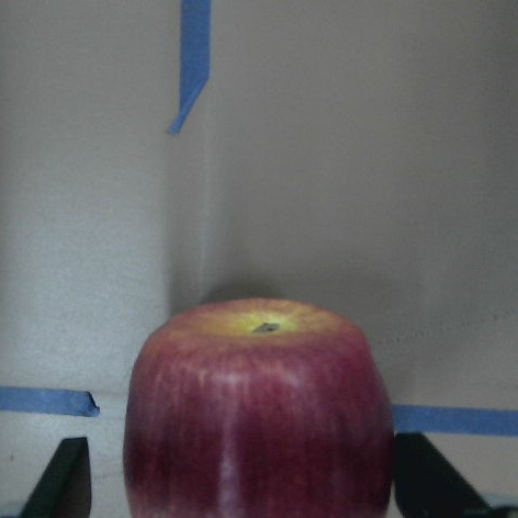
Query: Vertically, in the gripper's view, how far is the apple seen at <260, 427> from the jaws' center line (cm)? Tell me briefly.
Result: A correction of 2.3 centimetres up.
Query: What's the z-distance of the apple seen at <260, 427> from the camera (cm)? Answer in a sentence.
Result: The depth is 12.1 centimetres.
